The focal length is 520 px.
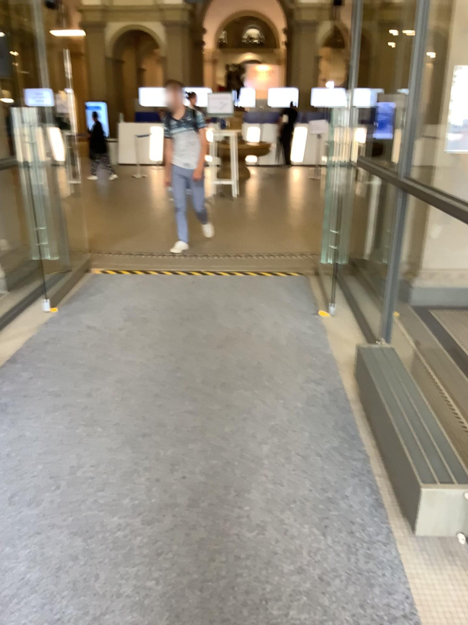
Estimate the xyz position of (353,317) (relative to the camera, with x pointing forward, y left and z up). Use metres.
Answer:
(4.05, -0.92, -0.05)

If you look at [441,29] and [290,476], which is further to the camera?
[441,29]

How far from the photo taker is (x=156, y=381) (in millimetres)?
3125

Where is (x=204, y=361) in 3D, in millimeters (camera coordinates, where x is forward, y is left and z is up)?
(3373, 196, -327)

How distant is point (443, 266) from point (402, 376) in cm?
210

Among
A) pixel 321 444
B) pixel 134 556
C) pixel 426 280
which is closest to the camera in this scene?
pixel 134 556

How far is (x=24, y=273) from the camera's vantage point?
466cm

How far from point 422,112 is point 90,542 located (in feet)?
12.2

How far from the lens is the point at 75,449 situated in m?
2.49

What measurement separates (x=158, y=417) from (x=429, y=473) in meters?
1.41

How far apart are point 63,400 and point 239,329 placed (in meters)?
1.42

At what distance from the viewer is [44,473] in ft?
7.63

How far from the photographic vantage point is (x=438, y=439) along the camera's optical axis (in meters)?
2.05

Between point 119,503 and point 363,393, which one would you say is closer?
point 119,503

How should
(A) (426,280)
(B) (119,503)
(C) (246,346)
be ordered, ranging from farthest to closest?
1. (A) (426,280)
2. (C) (246,346)
3. (B) (119,503)

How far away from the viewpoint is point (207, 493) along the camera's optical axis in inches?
86.8

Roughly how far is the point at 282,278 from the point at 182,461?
285cm

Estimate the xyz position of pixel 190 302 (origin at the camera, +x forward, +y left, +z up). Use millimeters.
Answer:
(4391, 378, 67)

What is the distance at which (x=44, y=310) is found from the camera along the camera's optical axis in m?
4.20

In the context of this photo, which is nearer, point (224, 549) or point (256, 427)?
point (224, 549)

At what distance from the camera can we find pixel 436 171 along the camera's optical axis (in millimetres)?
4090

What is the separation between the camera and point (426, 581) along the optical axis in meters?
1.78

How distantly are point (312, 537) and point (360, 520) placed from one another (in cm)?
22
